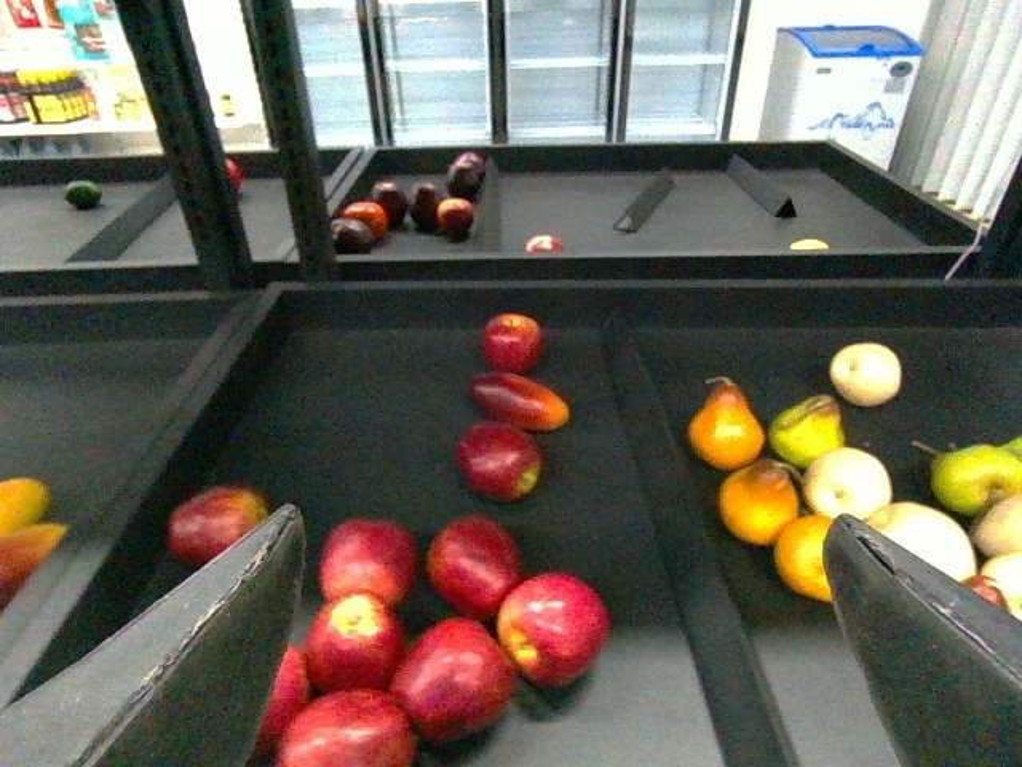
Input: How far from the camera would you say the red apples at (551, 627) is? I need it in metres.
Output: Around 0.483 metres.
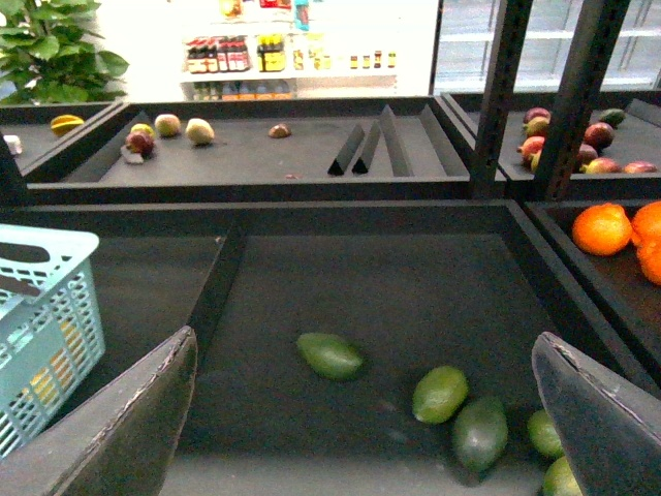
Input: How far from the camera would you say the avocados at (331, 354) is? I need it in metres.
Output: Around 0.563 metres.
